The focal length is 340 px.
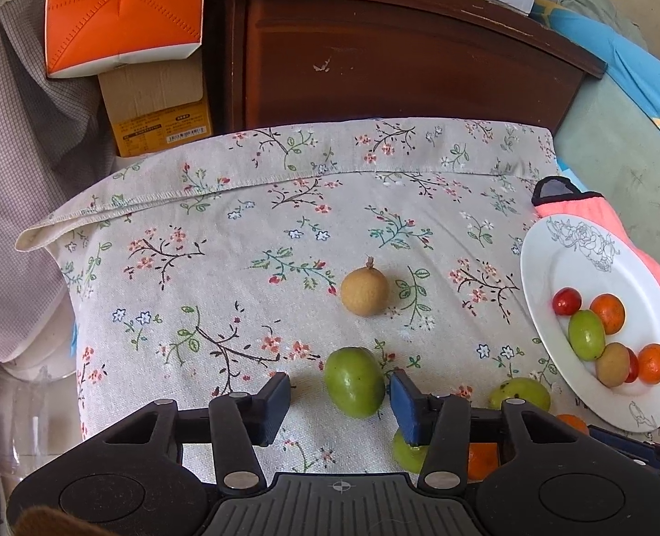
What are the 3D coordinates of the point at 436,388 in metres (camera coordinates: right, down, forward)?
(0.058, 0.064, 0.170)

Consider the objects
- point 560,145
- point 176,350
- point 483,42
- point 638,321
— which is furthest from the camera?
point 560,145

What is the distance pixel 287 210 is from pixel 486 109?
269 millimetres

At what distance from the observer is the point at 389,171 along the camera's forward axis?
29.5 centimetres

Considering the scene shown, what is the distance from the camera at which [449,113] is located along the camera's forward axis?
0.33m

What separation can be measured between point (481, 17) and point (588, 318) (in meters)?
0.27

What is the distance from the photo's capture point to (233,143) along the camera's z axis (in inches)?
9.87

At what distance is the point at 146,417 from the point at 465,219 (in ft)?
0.84

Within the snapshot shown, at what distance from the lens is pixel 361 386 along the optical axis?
14.5cm

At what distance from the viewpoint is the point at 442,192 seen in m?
0.28

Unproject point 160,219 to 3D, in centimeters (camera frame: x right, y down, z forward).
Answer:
(-12.2, -3.7, 22.5)

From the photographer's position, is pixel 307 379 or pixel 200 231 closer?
pixel 307 379

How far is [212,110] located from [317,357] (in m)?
0.36

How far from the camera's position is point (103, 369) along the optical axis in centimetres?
15.4

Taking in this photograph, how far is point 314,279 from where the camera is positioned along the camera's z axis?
8.11 inches

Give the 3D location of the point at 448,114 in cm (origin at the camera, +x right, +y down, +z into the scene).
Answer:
(12.5, -16.9, 33.0)

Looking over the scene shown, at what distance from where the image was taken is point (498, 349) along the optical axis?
0.19 m

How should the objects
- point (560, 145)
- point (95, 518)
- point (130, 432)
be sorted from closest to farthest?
1. point (95, 518)
2. point (130, 432)
3. point (560, 145)

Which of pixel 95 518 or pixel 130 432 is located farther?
pixel 130 432

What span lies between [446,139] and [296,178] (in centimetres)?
15.5

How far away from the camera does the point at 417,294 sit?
0.686 feet

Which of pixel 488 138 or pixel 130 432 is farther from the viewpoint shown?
pixel 488 138

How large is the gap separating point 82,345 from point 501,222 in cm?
32.7
